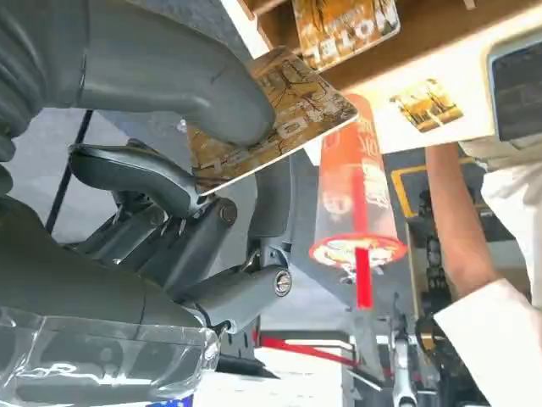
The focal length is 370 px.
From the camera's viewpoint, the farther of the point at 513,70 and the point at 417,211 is the point at 417,211.
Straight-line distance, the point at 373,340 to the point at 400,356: 1.2 m.
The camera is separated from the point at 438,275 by 2.0 m.
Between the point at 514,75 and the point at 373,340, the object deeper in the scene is the point at 373,340.
